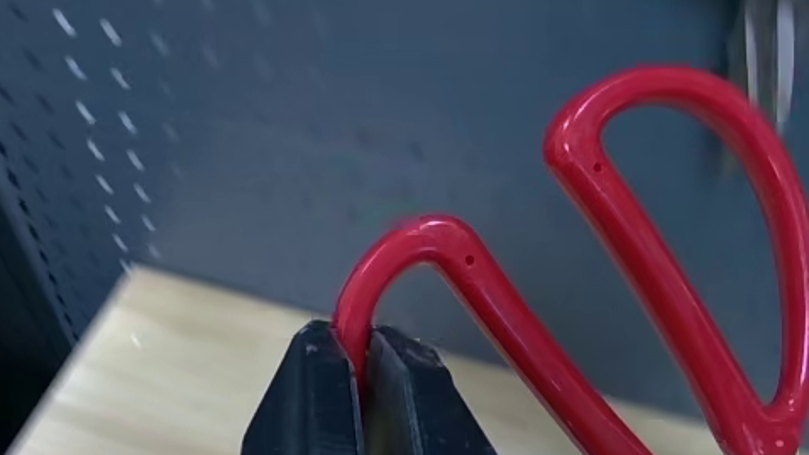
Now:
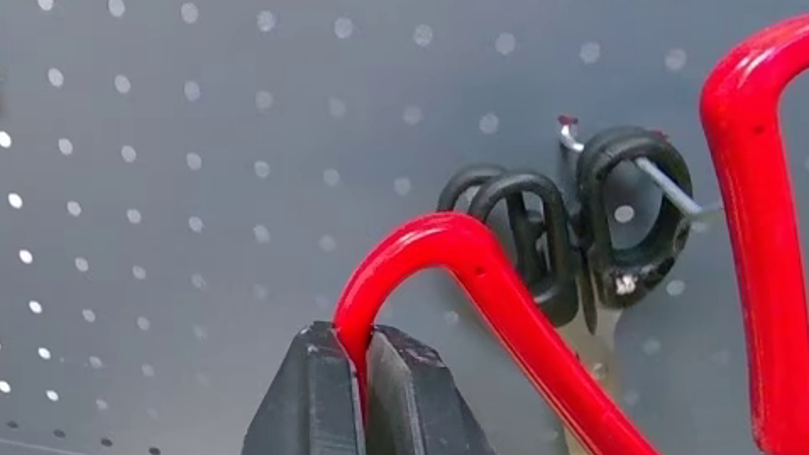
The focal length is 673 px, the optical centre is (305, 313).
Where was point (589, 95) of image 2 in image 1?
out of view
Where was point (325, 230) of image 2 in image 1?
out of view
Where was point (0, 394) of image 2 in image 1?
[102, 43]
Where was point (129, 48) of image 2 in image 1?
out of view
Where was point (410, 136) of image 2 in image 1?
out of view
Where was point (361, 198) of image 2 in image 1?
out of view
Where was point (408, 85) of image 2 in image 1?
out of view
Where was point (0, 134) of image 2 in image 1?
out of view
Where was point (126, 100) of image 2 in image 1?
out of view
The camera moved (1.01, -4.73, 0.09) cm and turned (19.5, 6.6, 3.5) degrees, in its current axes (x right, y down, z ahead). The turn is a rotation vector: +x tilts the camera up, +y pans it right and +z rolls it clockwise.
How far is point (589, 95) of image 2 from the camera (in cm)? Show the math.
In image 1: out of view, so can't triangulate
Depth ≈ 18.9 cm
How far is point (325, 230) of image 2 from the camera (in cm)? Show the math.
In image 1: out of view, so can't triangulate
Depth ≈ 22.9 cm
